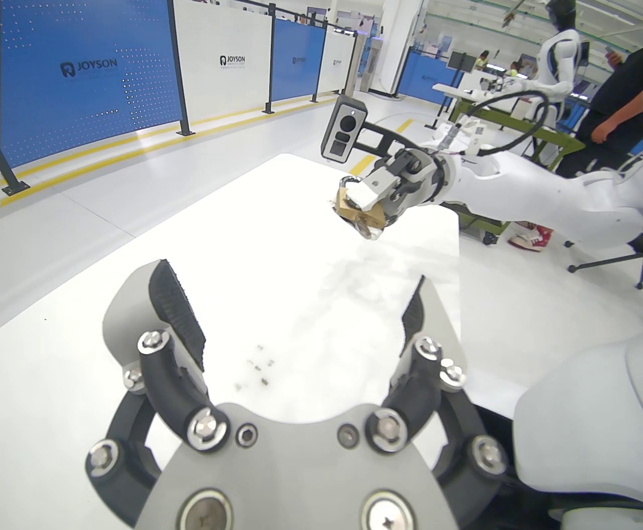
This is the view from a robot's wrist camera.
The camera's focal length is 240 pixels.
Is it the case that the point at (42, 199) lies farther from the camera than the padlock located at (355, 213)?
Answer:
Yes
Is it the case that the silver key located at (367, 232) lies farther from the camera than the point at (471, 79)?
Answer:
No
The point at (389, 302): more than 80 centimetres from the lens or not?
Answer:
No
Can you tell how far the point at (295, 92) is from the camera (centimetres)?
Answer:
362 centimetres
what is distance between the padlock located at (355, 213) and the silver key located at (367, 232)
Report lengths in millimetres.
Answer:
23 millimetres
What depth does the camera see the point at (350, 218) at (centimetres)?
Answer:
21 centimetres
